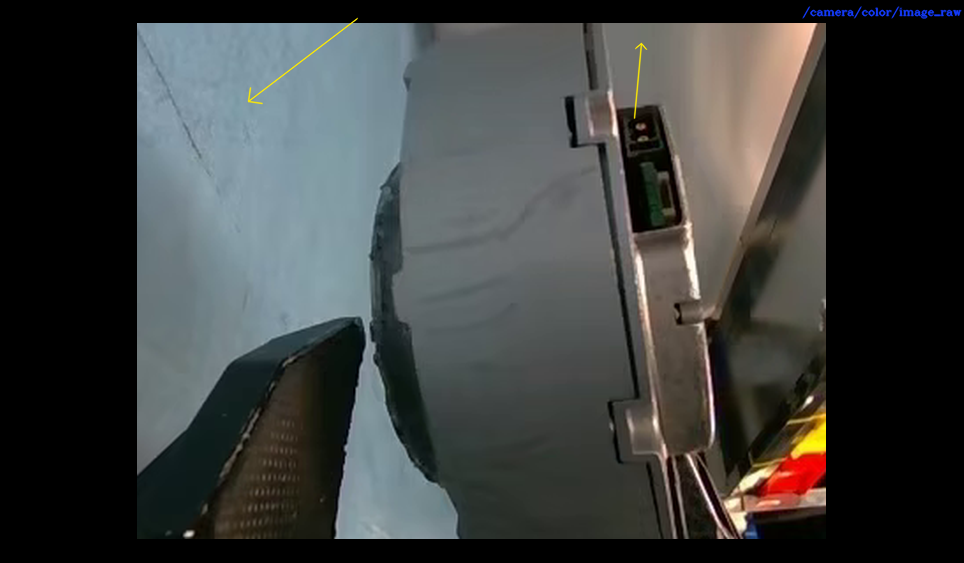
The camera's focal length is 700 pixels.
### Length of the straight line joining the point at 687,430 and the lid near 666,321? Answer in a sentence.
distance from the point at 687,430 to the lid near 666,321 is roughly 0.015m

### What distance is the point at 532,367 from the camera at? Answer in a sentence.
Along the camera's viewing axis, the point at 532,367 is 0.082m out.

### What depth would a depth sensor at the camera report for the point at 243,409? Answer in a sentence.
The camera sees the point at 243,409 at a depth of 0.074m.

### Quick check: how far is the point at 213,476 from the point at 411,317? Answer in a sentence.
The direct distance between the point at 213,476 and the point at 411,317 works out to 0.029m.

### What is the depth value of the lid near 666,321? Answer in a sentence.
Measured from the camera, the lid near 666,321 is 0.085m away.

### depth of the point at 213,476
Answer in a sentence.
The distance from the camera to the point at 213,476 is 0.068m.

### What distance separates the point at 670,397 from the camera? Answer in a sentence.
In this image, the depth of the point at 670,397 is roughly 0.086m.

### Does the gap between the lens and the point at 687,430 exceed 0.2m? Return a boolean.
False

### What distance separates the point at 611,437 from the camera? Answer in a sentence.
The point at 611,437 is at a depth of 0.084m.

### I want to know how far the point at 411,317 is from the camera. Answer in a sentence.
In camera coordinates, the point at 411,317 has a depth of 0.087m.

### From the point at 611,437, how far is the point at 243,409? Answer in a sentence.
The segment joining the point at 611,437 and the point at 243,409 has a length of 0.042m.

